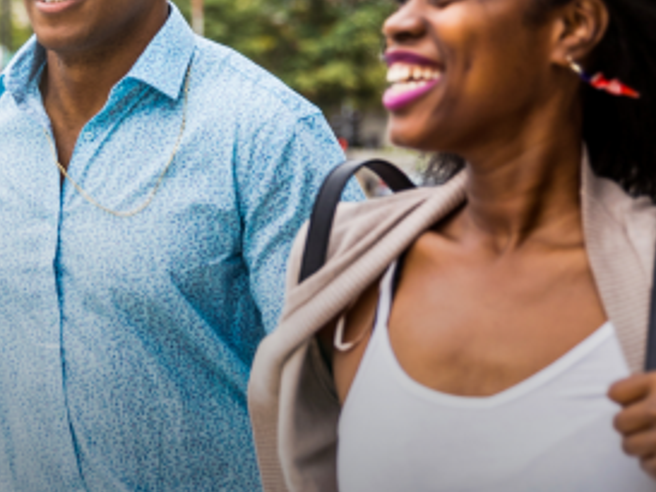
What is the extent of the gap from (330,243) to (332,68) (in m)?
51.4

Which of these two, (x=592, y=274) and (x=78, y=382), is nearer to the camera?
(x=592, y=274)

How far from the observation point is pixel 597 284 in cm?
162

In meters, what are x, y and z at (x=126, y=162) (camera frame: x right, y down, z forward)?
(-0.30, -0.12, 2.24)

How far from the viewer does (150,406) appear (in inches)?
85.6

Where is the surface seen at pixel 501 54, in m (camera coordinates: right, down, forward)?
(0.19, -0.21, 1.68)

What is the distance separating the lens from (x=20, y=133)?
2391 mm

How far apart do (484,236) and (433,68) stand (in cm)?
21

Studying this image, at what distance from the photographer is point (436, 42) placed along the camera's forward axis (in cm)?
168

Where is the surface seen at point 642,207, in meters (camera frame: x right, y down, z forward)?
(0.34, -0.04, 1.70)

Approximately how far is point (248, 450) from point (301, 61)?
178 ft

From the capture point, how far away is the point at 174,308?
84.6 inches

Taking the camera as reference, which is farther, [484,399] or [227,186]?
[227,186]

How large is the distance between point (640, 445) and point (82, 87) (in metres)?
1.25

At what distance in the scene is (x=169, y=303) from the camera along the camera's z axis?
214cm

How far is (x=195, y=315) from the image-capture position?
2.16 m

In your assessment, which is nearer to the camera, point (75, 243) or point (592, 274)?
point (592, 274)

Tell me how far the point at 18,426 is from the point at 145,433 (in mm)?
227

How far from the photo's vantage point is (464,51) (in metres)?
1.67

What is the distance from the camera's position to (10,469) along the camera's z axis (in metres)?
2.33

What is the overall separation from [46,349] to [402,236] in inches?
26.4
